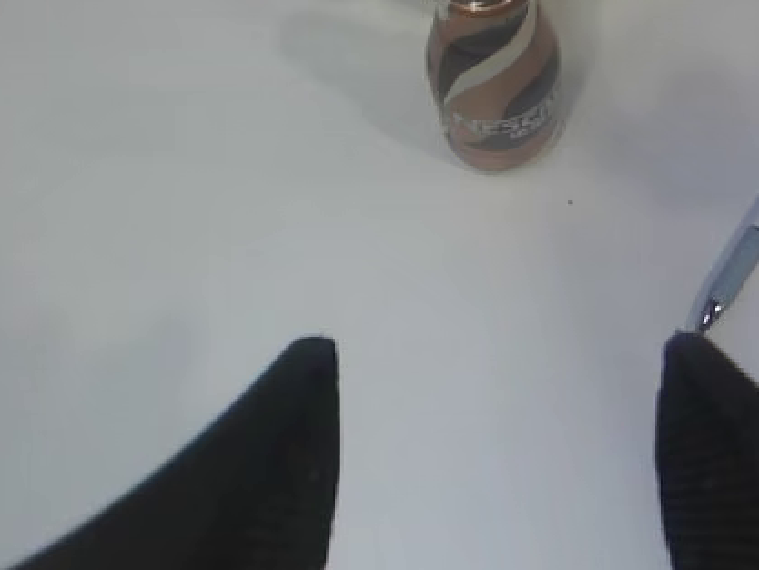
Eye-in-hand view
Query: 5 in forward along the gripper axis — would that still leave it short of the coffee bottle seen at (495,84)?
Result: yes
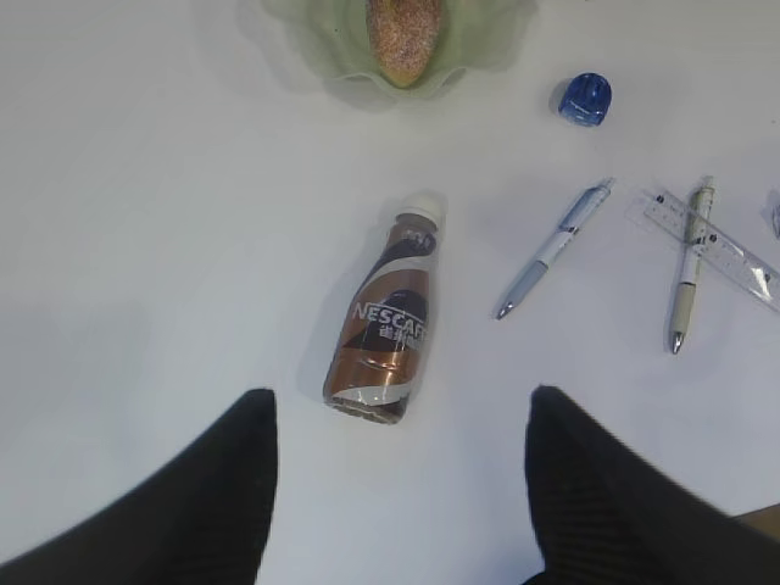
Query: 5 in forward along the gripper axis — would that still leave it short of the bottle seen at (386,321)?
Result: yes
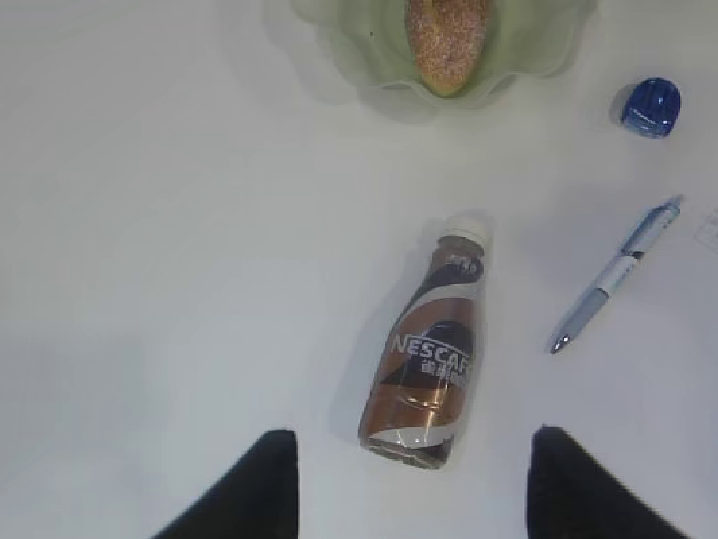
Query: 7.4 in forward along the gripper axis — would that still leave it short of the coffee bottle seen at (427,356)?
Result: yes
